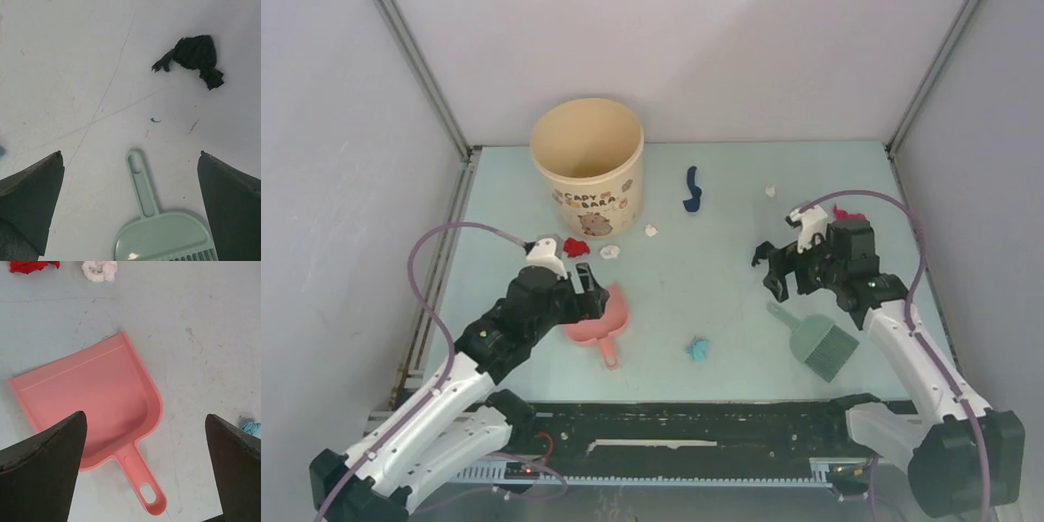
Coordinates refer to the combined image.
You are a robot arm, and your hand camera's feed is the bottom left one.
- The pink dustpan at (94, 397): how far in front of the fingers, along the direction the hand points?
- Around 9.3 cm to go.
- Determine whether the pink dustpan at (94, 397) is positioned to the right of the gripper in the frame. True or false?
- false
